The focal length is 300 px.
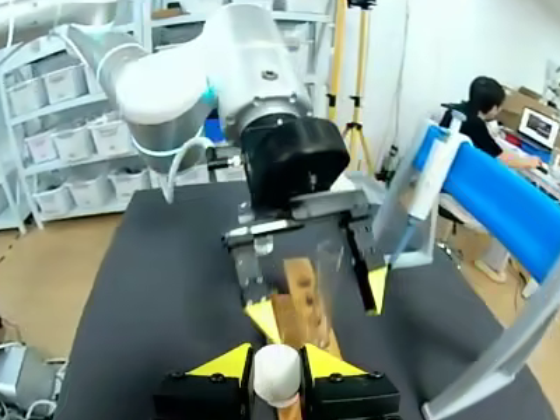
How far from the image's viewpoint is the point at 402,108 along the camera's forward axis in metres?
2.490

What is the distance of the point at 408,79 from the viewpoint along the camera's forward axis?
2348mm

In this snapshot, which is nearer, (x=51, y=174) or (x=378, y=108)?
(x=51, y=174)

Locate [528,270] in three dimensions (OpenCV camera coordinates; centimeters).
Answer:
(23.3, 4.9, 19.9)

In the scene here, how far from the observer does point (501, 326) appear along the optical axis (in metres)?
0.368

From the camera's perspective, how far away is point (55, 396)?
72.2 cm

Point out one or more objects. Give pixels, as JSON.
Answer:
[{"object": "small white stopper", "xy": [277, 380]}]

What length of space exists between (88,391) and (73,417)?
4.7 cm

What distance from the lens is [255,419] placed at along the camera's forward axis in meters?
0.275

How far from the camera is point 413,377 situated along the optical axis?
31.6 centimetres

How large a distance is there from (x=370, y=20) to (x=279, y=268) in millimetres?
2420

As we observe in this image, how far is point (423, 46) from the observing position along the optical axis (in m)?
2.202

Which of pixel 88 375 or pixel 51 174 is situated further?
pixel 51 174

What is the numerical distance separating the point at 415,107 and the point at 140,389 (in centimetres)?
290.9

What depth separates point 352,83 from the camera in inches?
89.47

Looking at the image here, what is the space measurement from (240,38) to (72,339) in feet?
4.992

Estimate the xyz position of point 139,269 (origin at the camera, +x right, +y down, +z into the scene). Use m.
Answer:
(-0.258, 0.104, 0.490)
